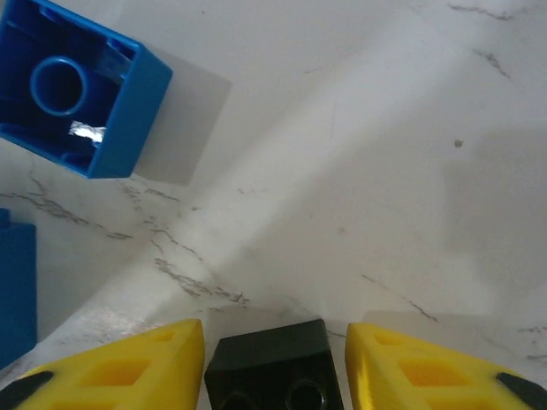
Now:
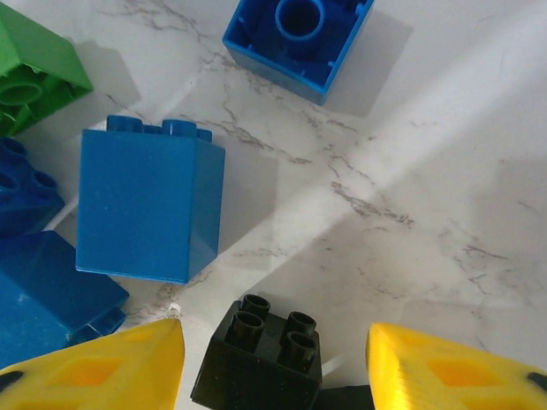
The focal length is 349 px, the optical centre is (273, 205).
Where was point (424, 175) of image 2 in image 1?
[257, 248]
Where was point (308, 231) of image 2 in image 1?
[135, 314]
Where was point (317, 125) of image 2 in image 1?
[135, 196]
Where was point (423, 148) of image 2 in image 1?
[253, 218]
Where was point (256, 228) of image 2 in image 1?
[78, 312]
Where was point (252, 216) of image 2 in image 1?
[72, 299]
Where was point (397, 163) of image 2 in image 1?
[225, 236]
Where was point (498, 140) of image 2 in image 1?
[336, 207]
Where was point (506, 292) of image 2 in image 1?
hidden
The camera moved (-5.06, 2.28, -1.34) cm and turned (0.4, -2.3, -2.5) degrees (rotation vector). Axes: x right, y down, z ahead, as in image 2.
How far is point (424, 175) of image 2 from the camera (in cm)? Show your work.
In image 1: (257, 248)
Lens distortion: small
Corrected for the turn = (257, 248) rotated by (-0.4, 2.3, 2.5) degrees = (269, 250)
Shift in x = 269 - 424 = -155 px
Pixels from centre = 269 - 273 = -4 px
Depth = (focal length * move right - pixels from centre * move ahead) / shift = (349 * (-5.06) - (-4) * (-1.34)) / (-155) = (-1765.94 - 5.36) / (-155) = -1771.3 / (-155) = 11.4 cm
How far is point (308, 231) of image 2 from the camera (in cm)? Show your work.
In image 1: (135, 314)
Lens distortion: small
Corrected for the turn = (135, 314) rotated by (-0.4, 2.3, 2.5) degrees = (146, 309)
Shift in x = 146 - 308 = -162 px
Pixels from centre = 146 - 273 = -127 px
Depth = (focal length * move right - pixels from centre * move ahead) / shift = (349 * (-5.06) - (-127) * (-1.34)) / (-162) = (-1765.94 - 170.18) / (-162) = -1936.12 / (-162) = 12.0 cm
